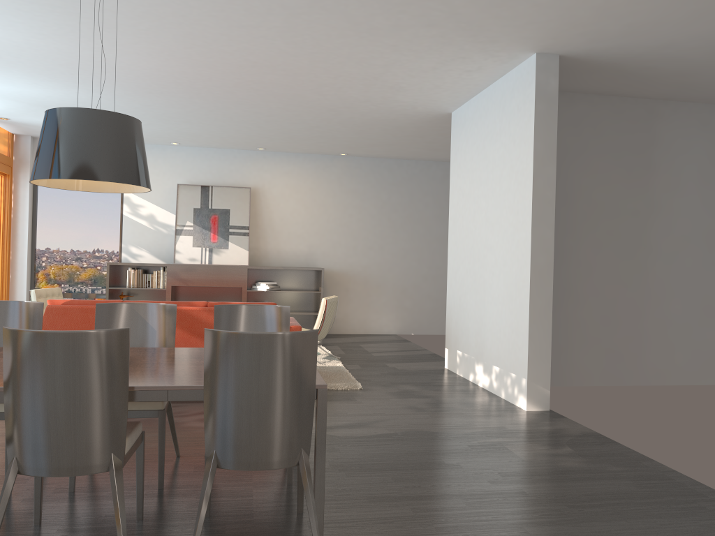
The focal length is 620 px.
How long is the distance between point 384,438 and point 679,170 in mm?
4742

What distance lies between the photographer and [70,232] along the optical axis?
33.4ft

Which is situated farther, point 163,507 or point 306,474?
point 163,507

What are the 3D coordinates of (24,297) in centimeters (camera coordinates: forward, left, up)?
(988, 532, -56)

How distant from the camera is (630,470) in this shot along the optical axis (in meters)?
3.89

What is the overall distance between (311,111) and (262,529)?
581 cm

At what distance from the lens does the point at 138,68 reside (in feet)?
20.4

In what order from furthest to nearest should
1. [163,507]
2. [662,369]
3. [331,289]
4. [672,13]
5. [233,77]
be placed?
[331,289] → [662,369] → [233,77] → [672,13] → [163,507]

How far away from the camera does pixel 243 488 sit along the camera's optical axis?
340cm

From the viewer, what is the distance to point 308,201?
10.8 m

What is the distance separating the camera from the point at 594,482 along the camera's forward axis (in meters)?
3.65

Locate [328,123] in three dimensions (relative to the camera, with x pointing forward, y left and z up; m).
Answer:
(8.40, 0.39, 1.89)

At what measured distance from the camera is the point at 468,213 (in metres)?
6.98

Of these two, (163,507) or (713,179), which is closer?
(163,507)

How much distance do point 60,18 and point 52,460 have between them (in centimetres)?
392

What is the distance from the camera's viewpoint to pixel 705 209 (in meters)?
6.92

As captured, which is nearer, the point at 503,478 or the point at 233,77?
the point at 503,478

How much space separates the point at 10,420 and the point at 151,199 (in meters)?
8.36

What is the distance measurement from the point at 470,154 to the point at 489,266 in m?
1.41

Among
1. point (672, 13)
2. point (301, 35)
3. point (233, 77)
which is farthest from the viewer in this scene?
point (233, 77)

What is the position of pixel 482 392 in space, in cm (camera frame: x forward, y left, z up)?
(617, -125, -130)

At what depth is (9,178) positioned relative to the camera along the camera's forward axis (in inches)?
381

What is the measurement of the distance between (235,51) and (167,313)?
2.85m
